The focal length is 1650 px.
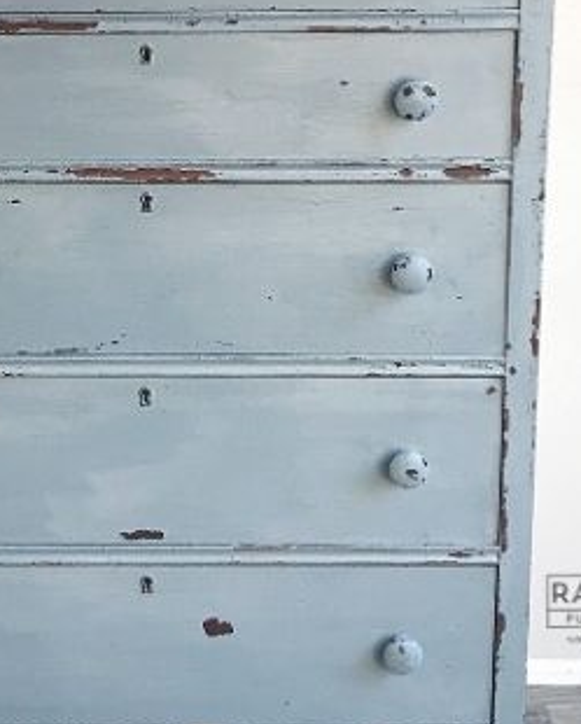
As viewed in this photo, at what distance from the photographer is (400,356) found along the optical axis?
81.6 inches

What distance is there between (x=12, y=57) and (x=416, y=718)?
38.9 inches

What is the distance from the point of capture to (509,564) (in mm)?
2150

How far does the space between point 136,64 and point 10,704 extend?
84 cm

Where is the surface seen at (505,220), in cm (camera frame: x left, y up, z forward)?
(-26, 17, 202)

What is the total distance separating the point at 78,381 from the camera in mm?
2052

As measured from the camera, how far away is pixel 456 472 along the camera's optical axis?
2118 millimetres

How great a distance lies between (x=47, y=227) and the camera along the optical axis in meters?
1.99

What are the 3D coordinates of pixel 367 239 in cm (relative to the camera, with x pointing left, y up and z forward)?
(-9, 15, 202)

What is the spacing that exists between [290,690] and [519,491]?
1.28 feet

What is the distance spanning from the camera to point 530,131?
1991 millimetres

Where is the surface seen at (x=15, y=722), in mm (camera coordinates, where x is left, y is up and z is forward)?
(356, -462, 2163)

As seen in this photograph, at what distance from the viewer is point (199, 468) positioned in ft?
6.88

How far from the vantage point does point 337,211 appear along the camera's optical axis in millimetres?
2009

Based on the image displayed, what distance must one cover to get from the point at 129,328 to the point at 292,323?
7.9 inches

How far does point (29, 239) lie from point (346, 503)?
20.5 inches

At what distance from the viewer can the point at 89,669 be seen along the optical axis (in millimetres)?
2149

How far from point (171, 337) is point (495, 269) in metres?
0.41
